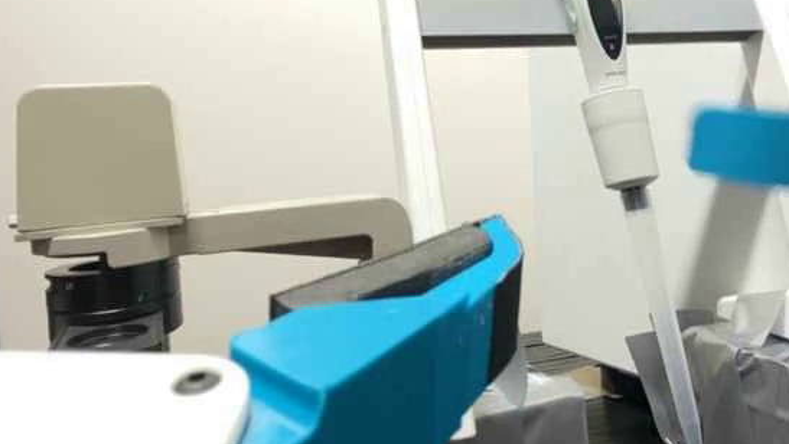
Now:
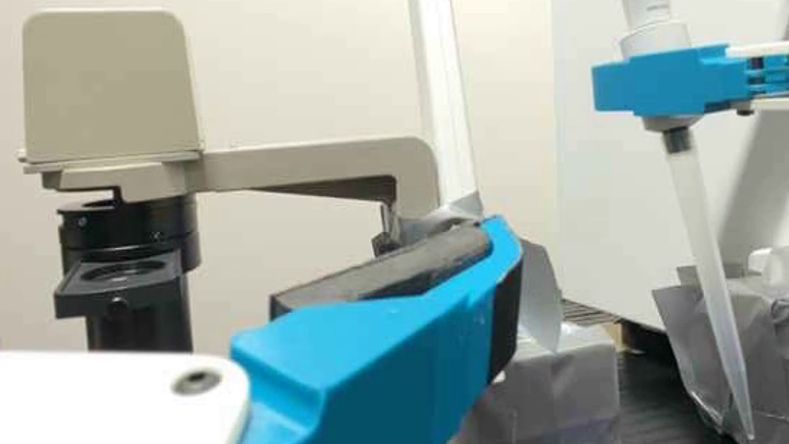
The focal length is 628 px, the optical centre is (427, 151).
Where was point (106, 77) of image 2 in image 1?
[95, 148]
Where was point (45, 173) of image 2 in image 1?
[34, 241]
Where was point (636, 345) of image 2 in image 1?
[615, 389]
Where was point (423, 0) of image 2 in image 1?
[398, 67]
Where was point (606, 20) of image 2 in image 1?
[578, 73]
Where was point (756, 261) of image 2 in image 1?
[724, 308]
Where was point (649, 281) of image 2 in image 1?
[625, 326]
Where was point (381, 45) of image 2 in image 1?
[365, 90]
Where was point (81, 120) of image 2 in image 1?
[70, 189]
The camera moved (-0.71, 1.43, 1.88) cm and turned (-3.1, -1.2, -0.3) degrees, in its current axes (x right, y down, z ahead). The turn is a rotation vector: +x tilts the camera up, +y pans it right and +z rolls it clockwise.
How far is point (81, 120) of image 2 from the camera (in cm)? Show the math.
Match in image 1: (70, 189)
Lens distortion: small
With the camera's turn undone = (70, 189) rotated by (3.1, 1.2, 0.3) degrees = (88, 153)
Shift in y = 153 - 120 = 33 px
Pixels from centre = 153 - 151 = 2 px
Depth = (focal length * move down - pixels from centre * move ahead) / shift = (628 * 1.43 - 2 * 1.88) / 33 = (898.04 - 3.76) / 33 = 894.28 / 33 = 27.1 cm
